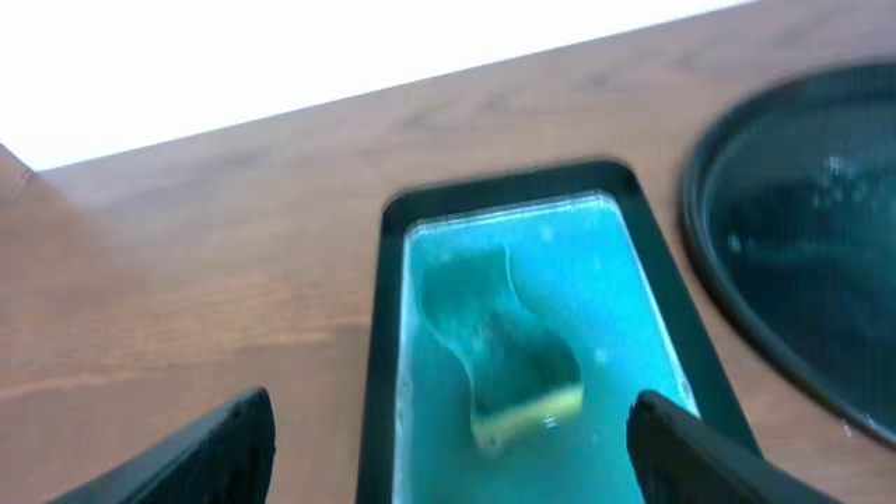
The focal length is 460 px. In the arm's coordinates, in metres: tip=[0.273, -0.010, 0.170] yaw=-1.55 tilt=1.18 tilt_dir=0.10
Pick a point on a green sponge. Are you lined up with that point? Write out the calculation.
Green sponge: at (518, 359)
Going straight down, the gripper lands: below the picture
Gap right in the picture ~ 0.013 m
Gap up in the picture ~ 0.087 m
Picture right, in the arm's axes = (cos(yaw), sin(yaw)) = (cos(-1.55), sin(-1.55)) = (0.021, -1.000)
Picture up, in the arm's axes = (-sin(yaw), cos(yaw)) = (1.000, 0.021)
Move = gap right * picture right + gap up * picture up = 0.013 * (0.021, -1.000) + 0.087 * (1.000, 0.021) = (0.087, -0.011) m
Goal = tip + move = (0.273, -0.010) + (0.087, -0.011) = (0.360, -0.021) m
Distance to move = sqrt(0.087**2 + (-0.011)**2) = 0.088 m
Lined up (within 0.02 m)? 0.088 >= 0.02, so no
